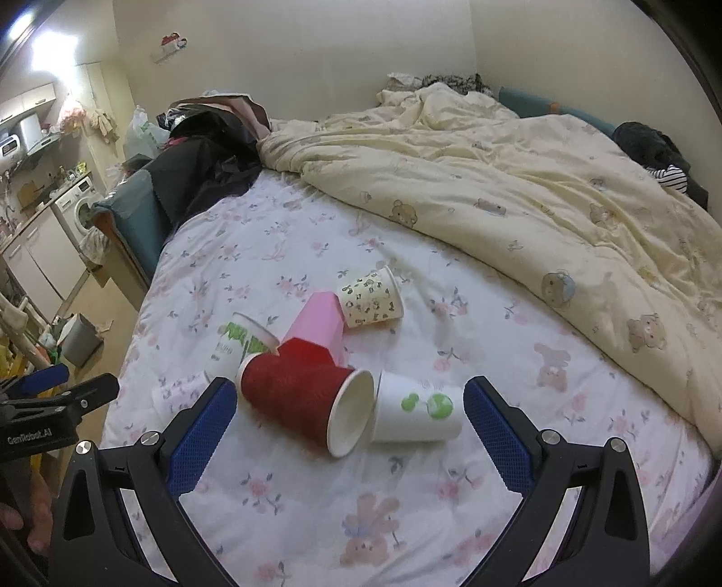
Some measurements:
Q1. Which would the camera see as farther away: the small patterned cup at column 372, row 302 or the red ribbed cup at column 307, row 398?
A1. That's the small patterned cup.

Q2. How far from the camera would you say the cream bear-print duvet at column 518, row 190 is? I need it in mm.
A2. The cream bear-print duvet at column 518, row 190 sits about 423 millimeters away.

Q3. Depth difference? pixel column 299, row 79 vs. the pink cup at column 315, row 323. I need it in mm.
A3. I'd say 841 millimeters.

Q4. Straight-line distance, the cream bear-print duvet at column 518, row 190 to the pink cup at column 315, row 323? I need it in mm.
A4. 442 millimeters or so.

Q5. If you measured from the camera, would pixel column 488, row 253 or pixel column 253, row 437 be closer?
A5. I'd say pixel column 253, row 437.

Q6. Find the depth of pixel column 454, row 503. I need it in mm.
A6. Pixel column 454, row 503 sits about 194 millimeters away.

